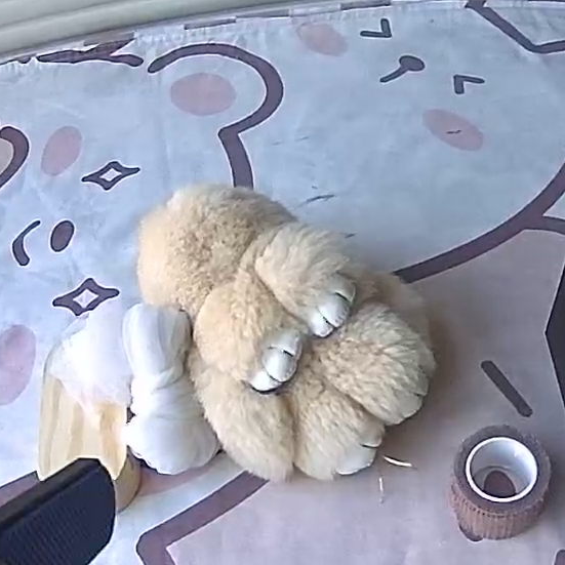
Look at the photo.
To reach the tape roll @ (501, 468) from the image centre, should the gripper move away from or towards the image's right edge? Towards
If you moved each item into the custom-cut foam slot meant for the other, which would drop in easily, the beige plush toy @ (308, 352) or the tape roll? The tape roll
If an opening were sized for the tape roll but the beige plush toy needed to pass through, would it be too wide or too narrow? Too narrow
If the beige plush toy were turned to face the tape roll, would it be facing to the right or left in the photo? Right
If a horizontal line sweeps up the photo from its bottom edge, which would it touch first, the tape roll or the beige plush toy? The tape roll
